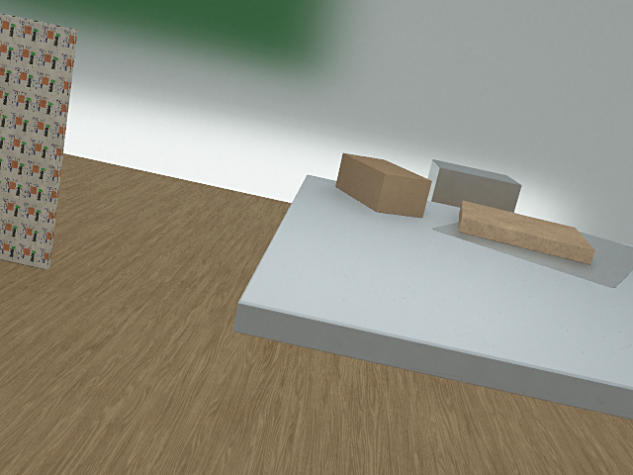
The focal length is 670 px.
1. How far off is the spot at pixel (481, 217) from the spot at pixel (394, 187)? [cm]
15
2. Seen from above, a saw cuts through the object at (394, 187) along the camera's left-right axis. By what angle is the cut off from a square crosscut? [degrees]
24
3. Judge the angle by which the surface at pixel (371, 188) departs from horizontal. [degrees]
90
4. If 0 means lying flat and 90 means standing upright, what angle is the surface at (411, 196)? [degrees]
90
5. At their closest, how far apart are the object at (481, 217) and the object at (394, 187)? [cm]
6
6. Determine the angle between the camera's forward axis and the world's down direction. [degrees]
76
